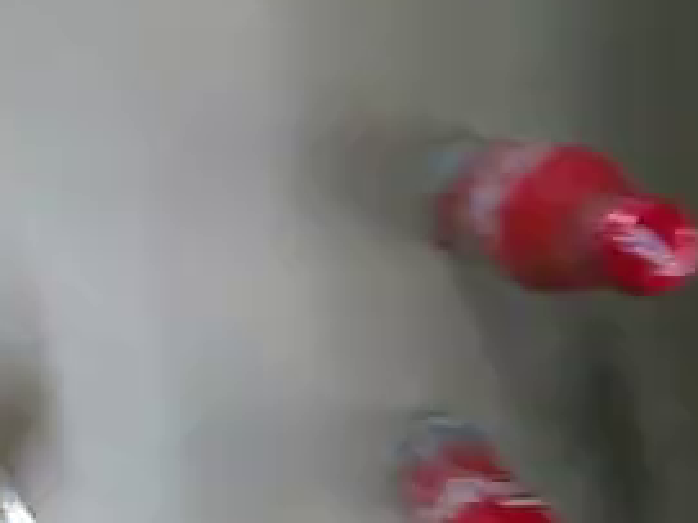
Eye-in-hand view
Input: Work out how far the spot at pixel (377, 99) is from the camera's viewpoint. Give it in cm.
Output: It's about 47.3 centimeters away.
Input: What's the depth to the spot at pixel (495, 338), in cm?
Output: Around 49.5 centimeters.
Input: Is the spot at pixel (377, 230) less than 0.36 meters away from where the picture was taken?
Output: nope
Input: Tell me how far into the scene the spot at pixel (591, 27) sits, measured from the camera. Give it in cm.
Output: The camera is 48.0 centimeters from the spot at pixel (591, 27).
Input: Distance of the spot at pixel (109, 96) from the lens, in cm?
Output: The spot at pixel (109, 96) sits about 45.8 centimeters away.
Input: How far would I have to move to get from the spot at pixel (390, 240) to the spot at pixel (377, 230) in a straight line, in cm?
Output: Looks like 0.8 centimeters.
